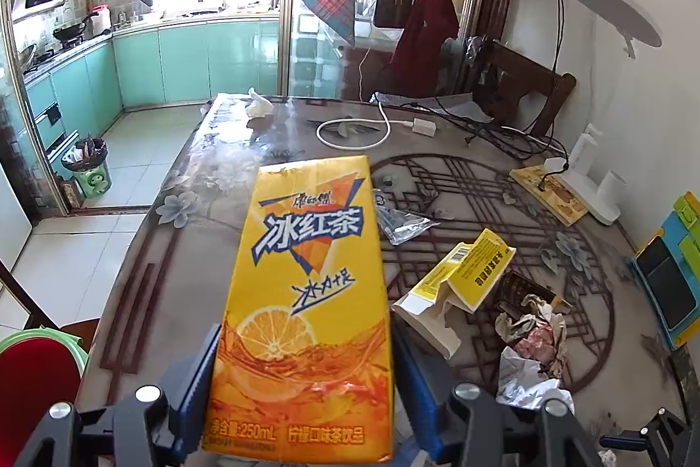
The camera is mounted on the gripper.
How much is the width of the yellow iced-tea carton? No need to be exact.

0.05 m

